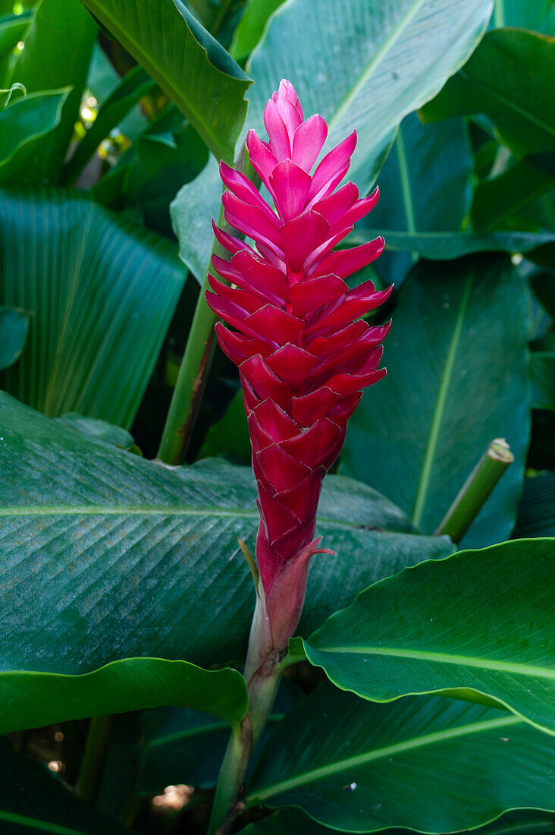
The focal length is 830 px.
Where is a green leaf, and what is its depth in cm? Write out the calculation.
Position in the image: (449, 394)
Edges: (421, 529), (474, 259)
Size in pixels = √((474 − 421)² + (529 − 259)²) = 275 px
Physical size ≈ 15.0 cm
Distance from the camera = focal length × physical size ÷ size in pixels = 830 × 15.0 ÷ 275 = 45.3 cm
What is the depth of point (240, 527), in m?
0.322
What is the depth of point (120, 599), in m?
0.286
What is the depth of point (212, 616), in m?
0.304
